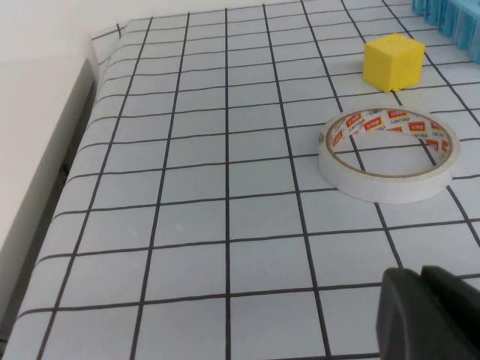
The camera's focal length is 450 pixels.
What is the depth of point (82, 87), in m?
0.635
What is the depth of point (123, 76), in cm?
50.2
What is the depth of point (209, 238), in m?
0.299
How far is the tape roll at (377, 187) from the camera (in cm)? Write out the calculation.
Physical size ≈ 9.2 cm
Edges: (319, 154), (458, 154)
Size in pixels = 458 − 319 = 139 px
Depth = focal length × physical size / size in pixels = 450 × 9.2 / 139 = 29.8 cm
